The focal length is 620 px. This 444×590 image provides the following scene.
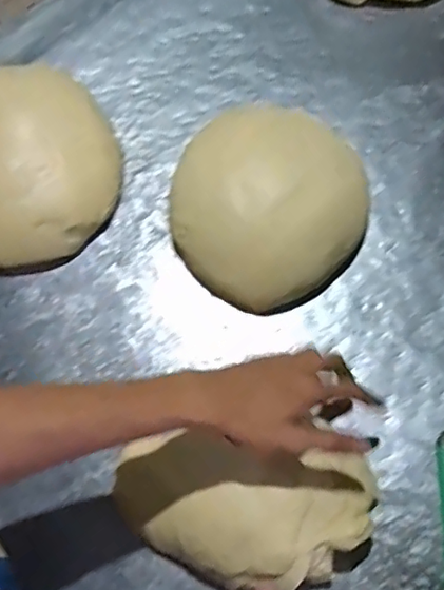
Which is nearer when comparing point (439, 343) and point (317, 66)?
point (439, 343)

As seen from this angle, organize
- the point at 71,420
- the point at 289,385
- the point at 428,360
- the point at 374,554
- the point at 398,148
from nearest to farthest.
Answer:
1. the point at 71,420
2. the point at 289,385
3. the point at 374,554
4. the point at 428,360
5. the point at 398,148

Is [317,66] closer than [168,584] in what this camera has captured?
No

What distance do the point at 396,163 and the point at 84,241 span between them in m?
0.342

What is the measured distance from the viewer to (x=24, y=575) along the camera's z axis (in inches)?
27.15

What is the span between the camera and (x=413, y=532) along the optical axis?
55.2 centimetres

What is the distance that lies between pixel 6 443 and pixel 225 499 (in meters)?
0.193

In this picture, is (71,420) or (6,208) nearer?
(71,420)

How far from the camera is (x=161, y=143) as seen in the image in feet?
2.295

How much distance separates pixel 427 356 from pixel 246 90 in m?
0.354

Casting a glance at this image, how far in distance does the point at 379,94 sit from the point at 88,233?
0.354 metres

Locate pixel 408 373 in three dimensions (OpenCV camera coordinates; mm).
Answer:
(186, 78, 606)

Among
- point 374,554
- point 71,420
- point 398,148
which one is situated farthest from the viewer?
point 398,148

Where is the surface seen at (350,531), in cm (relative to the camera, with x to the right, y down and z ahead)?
(11.1, 20.3, 51.1)

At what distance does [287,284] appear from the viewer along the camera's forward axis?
61.0 centimetres

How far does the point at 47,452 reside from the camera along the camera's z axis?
41.3 cm

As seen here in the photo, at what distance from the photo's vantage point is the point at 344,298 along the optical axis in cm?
63.5

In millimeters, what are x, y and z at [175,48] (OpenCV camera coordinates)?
(-52, -276, 732)

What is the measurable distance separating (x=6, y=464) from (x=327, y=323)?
34.7cm

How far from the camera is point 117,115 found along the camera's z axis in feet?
2.335

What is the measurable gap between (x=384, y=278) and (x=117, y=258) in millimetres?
278

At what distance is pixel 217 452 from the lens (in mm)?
530

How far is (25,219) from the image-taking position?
24.51 inches
